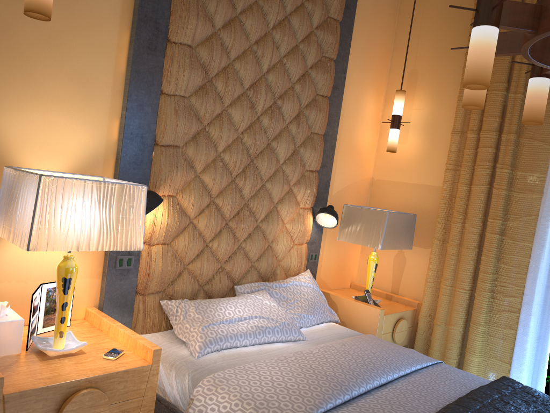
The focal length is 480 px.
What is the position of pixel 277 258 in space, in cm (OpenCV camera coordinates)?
(2, 32, 362)

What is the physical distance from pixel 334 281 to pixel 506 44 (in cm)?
276

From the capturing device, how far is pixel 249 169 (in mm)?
3246

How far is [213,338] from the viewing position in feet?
8.64

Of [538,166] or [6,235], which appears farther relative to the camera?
[538,166]

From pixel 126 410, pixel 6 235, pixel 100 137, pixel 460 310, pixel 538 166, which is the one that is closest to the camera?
pixel 6 235

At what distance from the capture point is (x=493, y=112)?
3.56 metres

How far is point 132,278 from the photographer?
2.76 metres

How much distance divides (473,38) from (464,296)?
8.14 feet

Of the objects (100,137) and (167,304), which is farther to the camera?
(167,304)

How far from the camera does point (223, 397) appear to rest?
2176 millimetres

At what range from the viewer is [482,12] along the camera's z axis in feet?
5.30

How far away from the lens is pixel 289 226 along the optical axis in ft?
12.0

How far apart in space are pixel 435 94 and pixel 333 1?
1219 mm

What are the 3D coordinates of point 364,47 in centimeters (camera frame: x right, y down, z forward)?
(77, -146, 412)

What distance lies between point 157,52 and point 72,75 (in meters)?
0.49

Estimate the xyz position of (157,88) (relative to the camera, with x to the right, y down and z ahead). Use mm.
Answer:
(-665, -721, 2685)

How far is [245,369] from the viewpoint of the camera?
242 centimetres

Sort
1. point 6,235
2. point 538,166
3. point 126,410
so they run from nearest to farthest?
point 6,235 → point 126,410 → point 538,166

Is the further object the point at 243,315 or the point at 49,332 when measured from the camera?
the point at 243,315

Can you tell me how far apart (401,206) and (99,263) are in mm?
2697

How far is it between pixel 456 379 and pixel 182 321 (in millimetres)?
1611

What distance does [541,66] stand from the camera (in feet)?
6.89
